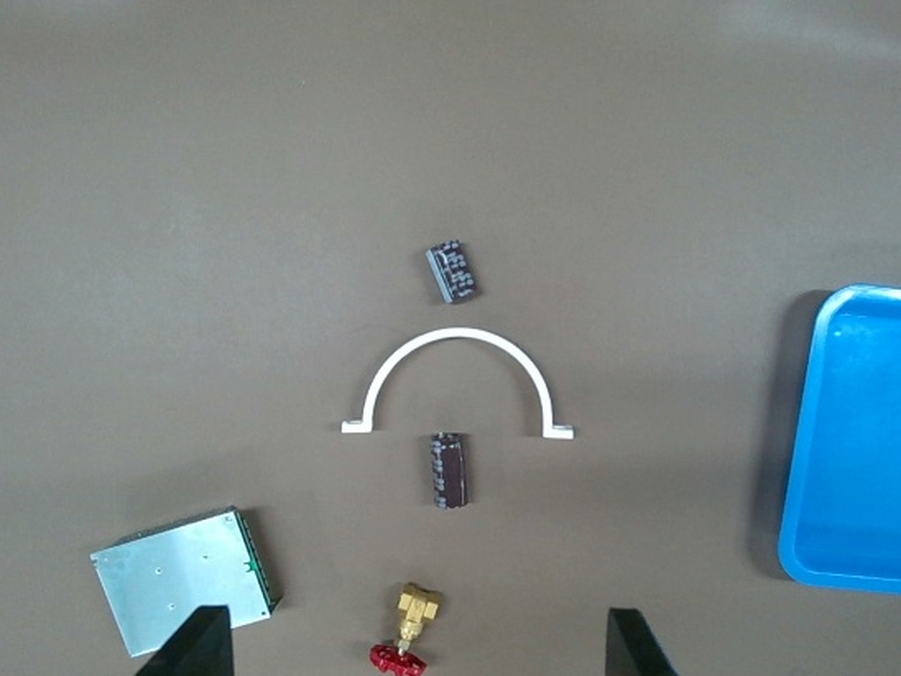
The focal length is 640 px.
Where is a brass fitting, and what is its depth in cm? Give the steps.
Pixel: (418, 604)
Edge pixels: (402, 654), (423, 588)
Span in pixels = sqrt((423 - 402)**2 + (654 - 588)**2) = 69 px
True span ~ 6.1 cm
Distance from the camera = focal length * true span / span in pixels = 640 * 6.1 / 69 = 56.6 cm
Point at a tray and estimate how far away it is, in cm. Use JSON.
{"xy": [883, 492], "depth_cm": 57.9}
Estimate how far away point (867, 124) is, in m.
0.545
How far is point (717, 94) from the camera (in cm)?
54.0
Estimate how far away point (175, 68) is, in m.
0.530
